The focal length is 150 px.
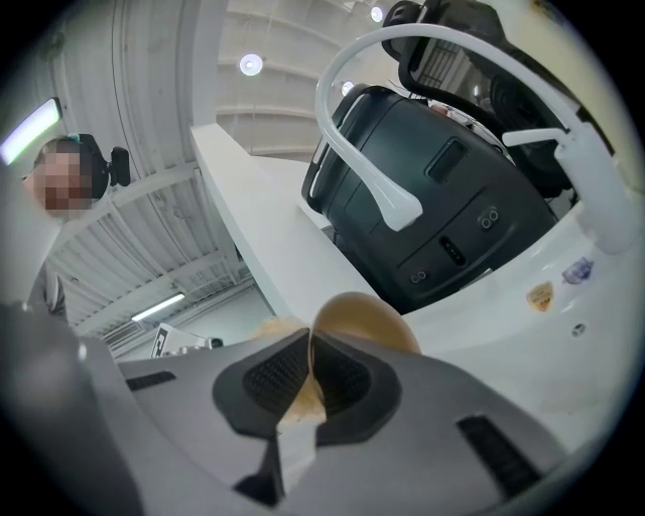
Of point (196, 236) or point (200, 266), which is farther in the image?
point (200, 266)

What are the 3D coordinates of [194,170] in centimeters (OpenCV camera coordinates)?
(-130.4, -93.0, 123.0)

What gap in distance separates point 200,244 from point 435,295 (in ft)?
10.086

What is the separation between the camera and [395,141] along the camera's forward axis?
31.4 cm

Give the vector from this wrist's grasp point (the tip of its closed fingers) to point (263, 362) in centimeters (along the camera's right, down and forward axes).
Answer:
(-1.9, -0.2, -4.3)

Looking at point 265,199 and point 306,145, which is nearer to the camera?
point 265,199

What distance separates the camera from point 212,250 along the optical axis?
259.4cm

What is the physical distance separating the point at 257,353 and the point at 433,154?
47.0 centimetres

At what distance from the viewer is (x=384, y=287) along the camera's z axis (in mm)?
491

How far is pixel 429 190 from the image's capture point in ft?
0.979

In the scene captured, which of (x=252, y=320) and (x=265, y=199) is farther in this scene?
(x=252, y=320)

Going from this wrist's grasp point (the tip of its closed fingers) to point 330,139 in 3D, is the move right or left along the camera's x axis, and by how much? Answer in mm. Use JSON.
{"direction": "right", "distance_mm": 20}

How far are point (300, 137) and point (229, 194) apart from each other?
4797 millimetres

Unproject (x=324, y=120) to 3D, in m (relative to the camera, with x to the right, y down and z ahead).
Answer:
(0.008, -0.132, 0.117)

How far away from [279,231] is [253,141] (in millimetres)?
4219

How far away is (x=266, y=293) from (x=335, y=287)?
0.234 meters

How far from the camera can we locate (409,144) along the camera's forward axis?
0.965 feet

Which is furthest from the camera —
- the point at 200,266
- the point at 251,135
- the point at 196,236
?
the point at 251,135

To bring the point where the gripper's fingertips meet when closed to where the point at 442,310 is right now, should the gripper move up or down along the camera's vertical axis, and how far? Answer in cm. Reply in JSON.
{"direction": "down", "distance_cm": 4.7}

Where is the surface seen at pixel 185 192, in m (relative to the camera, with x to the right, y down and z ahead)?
(-1.663, -0.830, 1.502)

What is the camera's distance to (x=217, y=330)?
3221 millimetres

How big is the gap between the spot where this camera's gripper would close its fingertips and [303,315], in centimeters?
25.7

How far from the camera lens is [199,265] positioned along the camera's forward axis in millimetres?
2508

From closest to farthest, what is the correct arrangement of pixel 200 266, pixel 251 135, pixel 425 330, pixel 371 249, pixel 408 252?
pixel 425 330, pixel 408 252, pixel 371 249, pixel 200 266, pixel 251 135

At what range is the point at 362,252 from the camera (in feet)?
1.680

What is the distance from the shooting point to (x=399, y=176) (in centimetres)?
33.7

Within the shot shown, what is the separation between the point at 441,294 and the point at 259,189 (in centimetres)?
70.9
